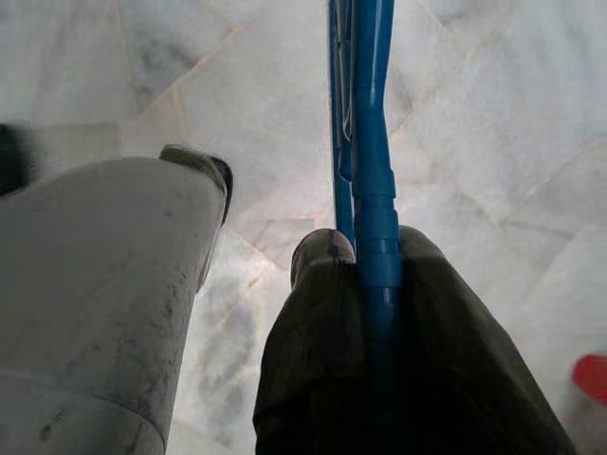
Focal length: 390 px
pixel column 369, row 247 distance to camera	0.07 m
pixel column 445, row 54 depth estimate	0.59 m
front-most of pixel column 369, row 17, pixel column 298, row 168	pixel column 369, row 17
straight-line distance pixel column 469, row 179 to pixel column 369, row 17	0.61 m
camera depth of pixel column 232, row 282	0.62 m
estimated depth of pixel column 469, row 179	0.64 m
pixel column 232, row 282 ↔ pixel column 443, row 64 distance	0.48 m
